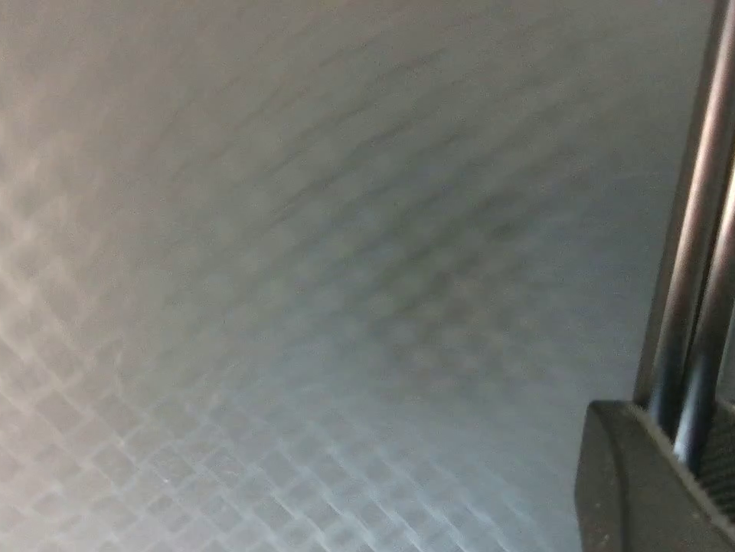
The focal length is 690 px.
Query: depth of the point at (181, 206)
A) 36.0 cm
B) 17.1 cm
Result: B
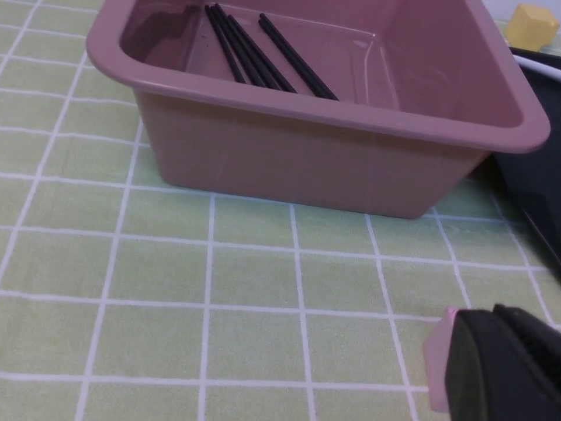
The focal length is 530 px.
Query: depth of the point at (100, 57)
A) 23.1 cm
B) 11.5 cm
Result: A
